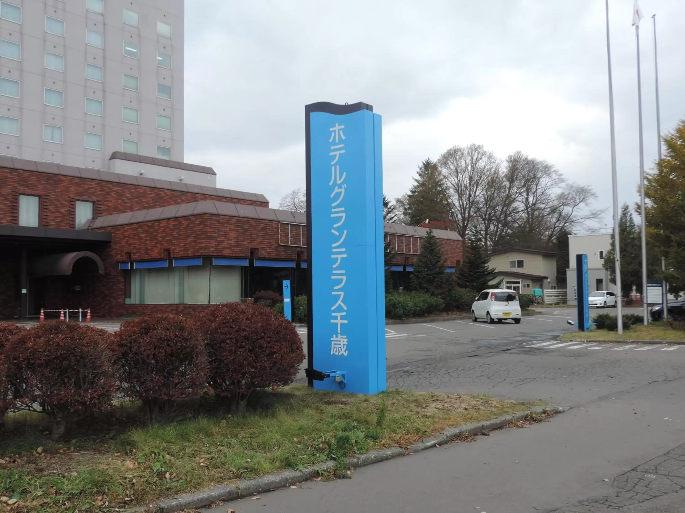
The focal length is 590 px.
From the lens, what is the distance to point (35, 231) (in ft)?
90.3

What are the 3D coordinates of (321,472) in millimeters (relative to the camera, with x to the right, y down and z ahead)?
(-190, 1944, 5305)

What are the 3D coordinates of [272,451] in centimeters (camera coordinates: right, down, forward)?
(-67, 186, 562)

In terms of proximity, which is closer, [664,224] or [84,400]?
[84,400]

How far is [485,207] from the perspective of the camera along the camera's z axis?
181ft

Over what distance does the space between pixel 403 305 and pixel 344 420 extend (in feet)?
75.0

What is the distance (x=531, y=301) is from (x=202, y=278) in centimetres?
2344

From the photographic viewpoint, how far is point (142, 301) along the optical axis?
2973cm

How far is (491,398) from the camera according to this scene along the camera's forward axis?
870 cm

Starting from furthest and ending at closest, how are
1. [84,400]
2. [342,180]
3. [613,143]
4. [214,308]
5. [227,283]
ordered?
[227,283] → [613,143] → [342,180] → [214,308] → [84,400]

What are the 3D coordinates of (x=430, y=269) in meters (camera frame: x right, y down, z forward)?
(5.14, 0.77, 34.44)

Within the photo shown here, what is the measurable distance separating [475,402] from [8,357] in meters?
5.85

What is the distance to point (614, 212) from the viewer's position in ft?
64.7

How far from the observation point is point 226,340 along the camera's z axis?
6773mm

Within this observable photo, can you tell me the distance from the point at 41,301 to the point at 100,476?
108ft

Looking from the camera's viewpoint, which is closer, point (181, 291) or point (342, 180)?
point (342, 180)

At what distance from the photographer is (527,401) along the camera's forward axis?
8.77m

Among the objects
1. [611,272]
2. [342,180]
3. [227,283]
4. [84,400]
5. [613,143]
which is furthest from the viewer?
[611,272]

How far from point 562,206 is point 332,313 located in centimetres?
5761

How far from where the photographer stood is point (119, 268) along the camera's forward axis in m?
30.5

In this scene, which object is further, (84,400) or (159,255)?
(159,255)

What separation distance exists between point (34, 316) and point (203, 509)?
32101 millimetres

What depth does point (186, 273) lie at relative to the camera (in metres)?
27.6
